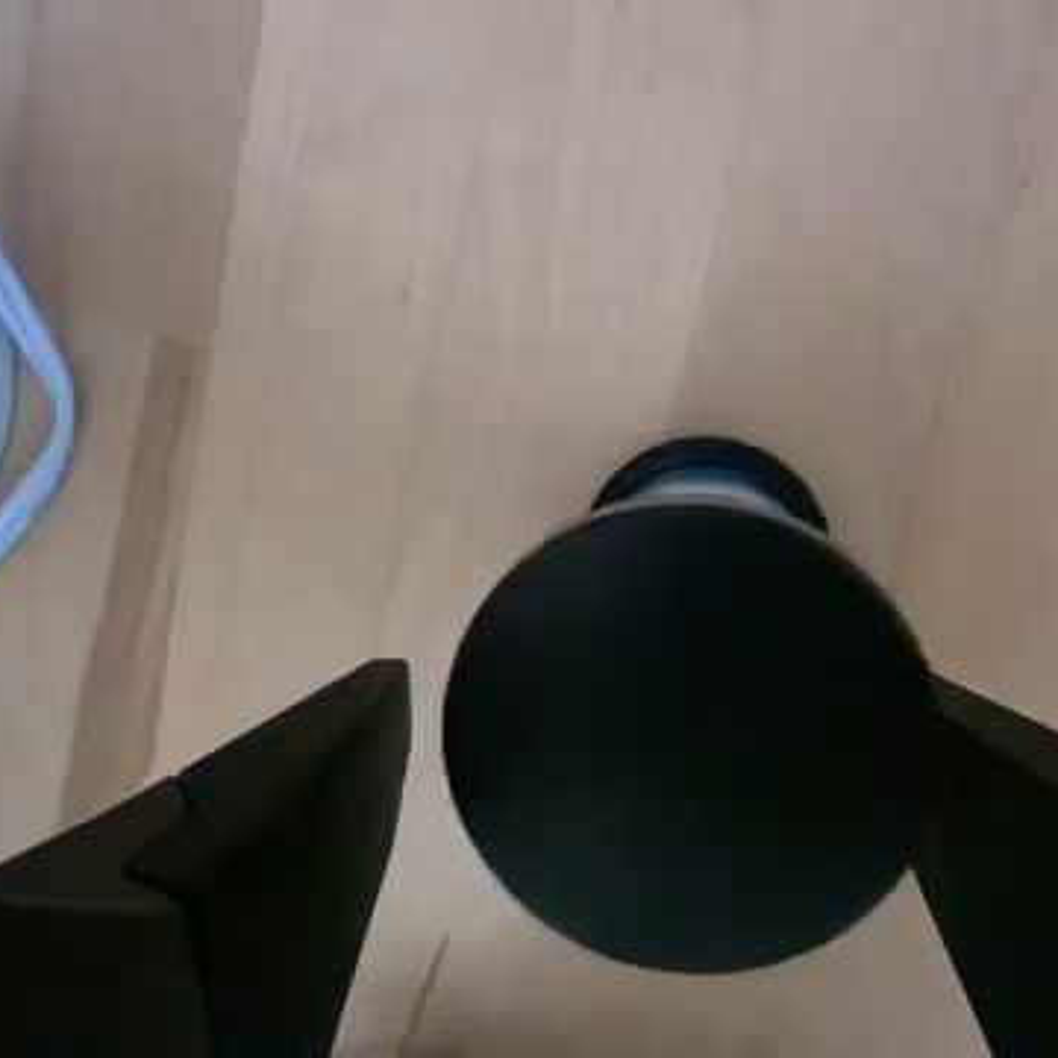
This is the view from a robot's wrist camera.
* **the dark round cap at pixel [692, 715] width across:** 4.5 centimeters.
